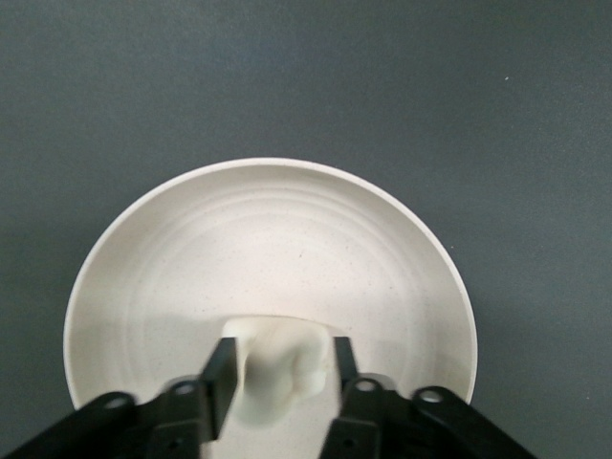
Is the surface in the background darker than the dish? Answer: Yes, the background is a dark grey while the dish is a pale off-white.
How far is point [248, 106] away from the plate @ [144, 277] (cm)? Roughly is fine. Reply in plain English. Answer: My estimate is 10 cm.
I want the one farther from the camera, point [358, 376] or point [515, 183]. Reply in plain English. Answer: point [515, 183]
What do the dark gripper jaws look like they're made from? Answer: They look like black plastic or metal, with metal screws in them.
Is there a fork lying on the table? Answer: No, there isn't one.
